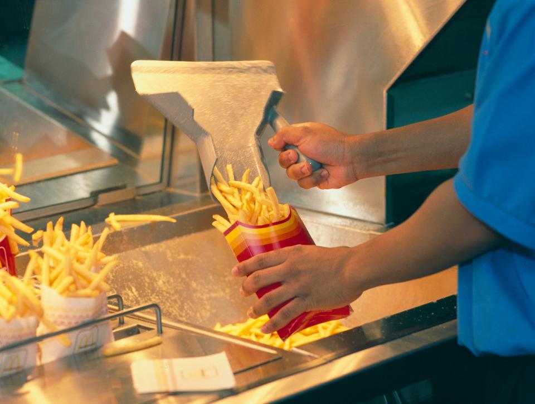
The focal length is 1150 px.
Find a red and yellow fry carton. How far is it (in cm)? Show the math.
Pixel: (272, 241)
Opposite edges: (238, 221), (315, 324)
Size in the image = √((315 − 238)² + (324 − 221)²) = 129 px
Real size ≈ 14.6 cm
Depth = focal length × real size / size in the image = 1150 × 14.6 / 129 = 130.2 cm
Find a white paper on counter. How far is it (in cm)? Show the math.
Pixel: (183, 374)
Opposite edges: (132, 376), (232, 372)
Size in the image = √((232 − 132)² + (376 − 372)²) = 100 px
Real size ≈ 10.3 cm
Depth = focal length × real size / size in the image = 1150 × 10.3 / 100 = 118.5 cm
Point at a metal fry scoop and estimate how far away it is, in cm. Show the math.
Pixel: (217, 107)
Opposite edges: (135, 62), (314, 167)
Size in the image = √((314 − 135)² + (167 − 62)²) = 208 px
Real size ≈ 26.1 cm
Depth = focal length × real size / size in the image = 1150 × 26.1 / 208 = 144.3 cm
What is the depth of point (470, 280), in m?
1.181
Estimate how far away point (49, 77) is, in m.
1.762
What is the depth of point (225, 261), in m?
1.795
